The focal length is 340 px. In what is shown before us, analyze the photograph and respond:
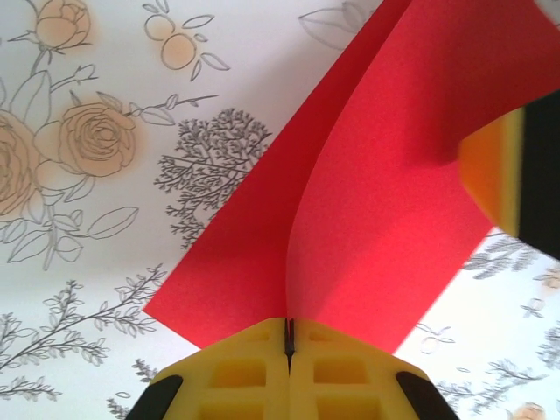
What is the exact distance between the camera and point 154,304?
0.132 metres

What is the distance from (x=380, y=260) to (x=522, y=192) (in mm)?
58

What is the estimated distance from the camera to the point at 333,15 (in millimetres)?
125

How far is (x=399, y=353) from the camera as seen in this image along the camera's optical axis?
148mm

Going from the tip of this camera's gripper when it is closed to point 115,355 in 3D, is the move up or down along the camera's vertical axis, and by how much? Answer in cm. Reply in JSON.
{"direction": "down", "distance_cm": 2.3}

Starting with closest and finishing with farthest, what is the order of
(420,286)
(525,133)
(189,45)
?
1. (525,133)
2. (189,45)
3. (420,286)

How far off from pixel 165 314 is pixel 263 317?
38 millimetres

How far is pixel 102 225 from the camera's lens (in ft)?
0.415

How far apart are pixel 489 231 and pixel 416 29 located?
87mm

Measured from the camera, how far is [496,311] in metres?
0.150

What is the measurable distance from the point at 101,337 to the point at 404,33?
16.4cm

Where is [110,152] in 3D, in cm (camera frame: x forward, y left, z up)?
(12.3, 6.3, 2.1)

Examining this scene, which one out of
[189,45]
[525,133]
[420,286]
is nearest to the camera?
[525,133]

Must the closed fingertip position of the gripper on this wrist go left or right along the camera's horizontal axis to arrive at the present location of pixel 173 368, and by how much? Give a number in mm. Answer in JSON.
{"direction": "left", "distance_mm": 23}

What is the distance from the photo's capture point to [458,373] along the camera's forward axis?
152 mm

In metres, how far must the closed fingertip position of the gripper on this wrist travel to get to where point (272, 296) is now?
0.041

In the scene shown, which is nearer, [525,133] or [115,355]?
[525,133]

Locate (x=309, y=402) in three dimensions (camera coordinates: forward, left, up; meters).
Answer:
(0.055, -0.004, -0.031)

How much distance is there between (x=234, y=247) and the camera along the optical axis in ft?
0.431

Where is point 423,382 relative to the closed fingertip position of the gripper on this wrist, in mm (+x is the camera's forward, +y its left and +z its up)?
(-34, -23, 4)

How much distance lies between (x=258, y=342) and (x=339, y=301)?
67 mm

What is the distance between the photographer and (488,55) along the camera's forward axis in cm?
13.0

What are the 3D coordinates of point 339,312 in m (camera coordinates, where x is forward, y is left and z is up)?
(0.138, -0.023, -0.041)

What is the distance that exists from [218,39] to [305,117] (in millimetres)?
42

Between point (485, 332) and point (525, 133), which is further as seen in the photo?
point (485, 332)

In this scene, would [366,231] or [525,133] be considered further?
[366,231]

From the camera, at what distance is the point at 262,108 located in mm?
127
